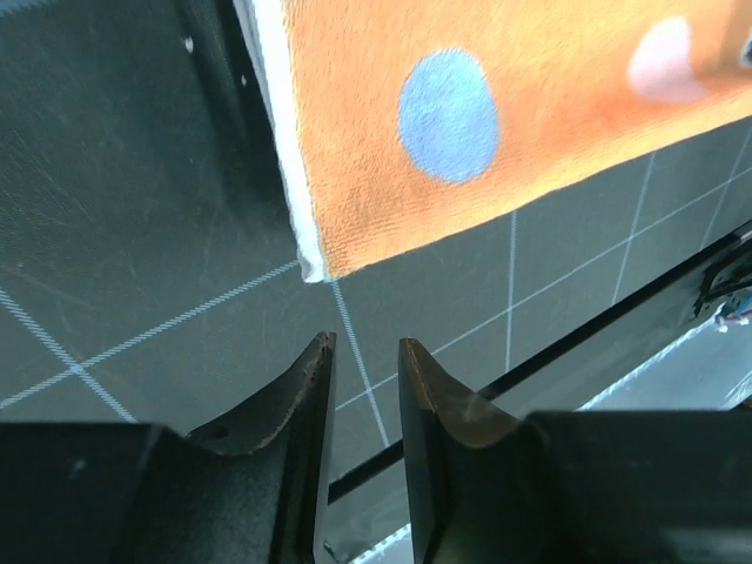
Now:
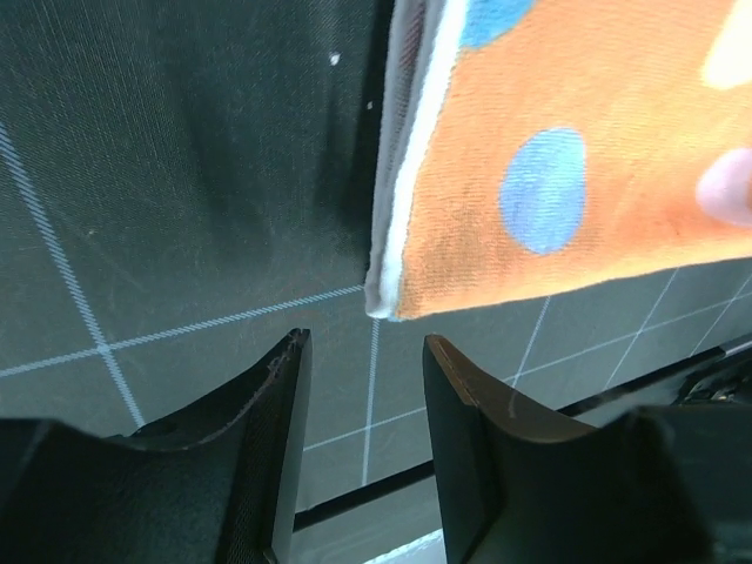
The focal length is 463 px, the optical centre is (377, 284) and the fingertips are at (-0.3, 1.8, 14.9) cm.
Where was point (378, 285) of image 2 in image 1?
[299, 251]
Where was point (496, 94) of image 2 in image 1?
[350, 34]
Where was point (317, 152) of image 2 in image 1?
[208, 138]
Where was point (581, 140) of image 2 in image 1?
[471, 57]
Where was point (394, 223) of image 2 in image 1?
[291, 188]
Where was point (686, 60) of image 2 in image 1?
out of view
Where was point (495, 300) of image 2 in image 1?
[428, 238]
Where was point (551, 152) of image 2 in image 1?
[442, 76]
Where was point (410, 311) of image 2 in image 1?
[340, 268]
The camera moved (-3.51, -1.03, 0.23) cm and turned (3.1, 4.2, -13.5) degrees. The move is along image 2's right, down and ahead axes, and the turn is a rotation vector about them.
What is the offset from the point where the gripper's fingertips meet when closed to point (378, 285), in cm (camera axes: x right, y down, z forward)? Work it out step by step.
In image 1: (299, 251)
Lens distortion: small
Without the rotation = (299, 251) rotated by (-3.1, -4.2, 13.5) degrees = (271, 254)
Disparity in x = 271 - 378 = -107 px
Pixels from centre = 271 - 377 = -106 px
Depth = (focal length * move right - pixels from centre * move ahead) / disparity = (463 * (-3.51) - (-106) * 0.23) / (-107) = (-1625.13 - (-24.38)) / (-107) = -1600.75 / (-107) = 15.0 cm
Right of the camera = (x - centre x) * depth / focal length = (378 - 377) * 15.0 / 463 = 0.0 cm
Down from the camera = (y - centre y) * depth / focal length = (285 - 284) * 15.0 / 463 = 0.0 cm
From the fingertips = (right, down, depth) - fingertips = (0.0, 0.0, 15.0) - (-0.3, 1.8, 14.9) = (0.3, -1.8, 0.1) cm
Would the fingertips close on that exact spot? maybe
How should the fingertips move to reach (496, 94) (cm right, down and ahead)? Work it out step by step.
In image 1: (350, 34)
Lens distortion: small
Without the rotation = (350, 34) rotated by (-3.1, -4.2, 13.5) degrees = (372, 61)
Disparity in x = 372 - 496 = -124 px
Pixels from centre = 372 - 377 = -5 px
Depth = (focal length * move right - pixels from centre * move ahead) / disparity = (463 * (-3.51) - (-5) * 0.23) / (-124) = (-1625.13 - (-1.15)) / (-124) = -1623.98 / (-124) = 13.1 cm
Right of the camera = (x - centre x) * depth / focal length = (496 - 377) * 13.1 / 463 = 3.4 cm
Down from the camera = (y - centre y) * depth / focal length = (94 - 284) * 13.1 / 463 = -5.4 cm
From the fingertips = (right, down, depth) - fingertips = (3.4, -5.4, 13.1) - (-0.3, 1.8, 14.9) = (3.7, -7.2, -1.8) cm
Would the fingertips close on that exact spot? no
